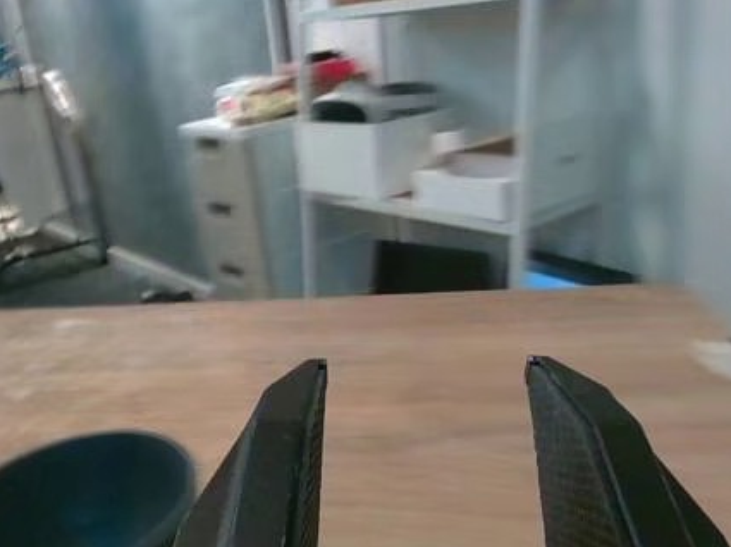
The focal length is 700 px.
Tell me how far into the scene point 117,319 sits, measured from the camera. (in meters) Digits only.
0.601
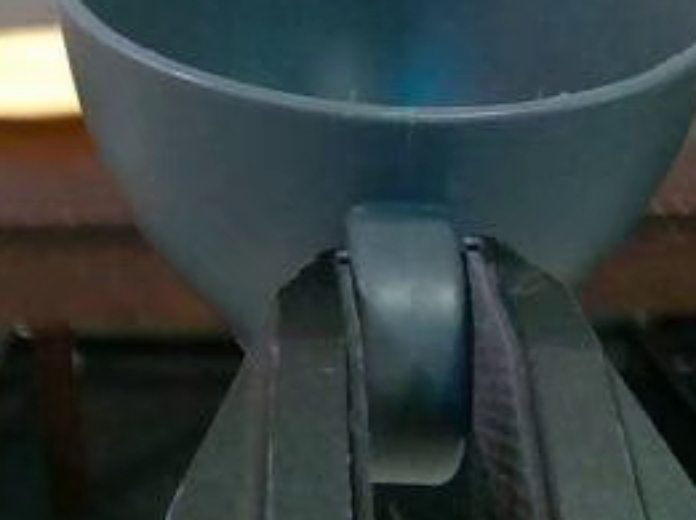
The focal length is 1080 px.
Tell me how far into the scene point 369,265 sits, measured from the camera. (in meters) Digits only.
0.102
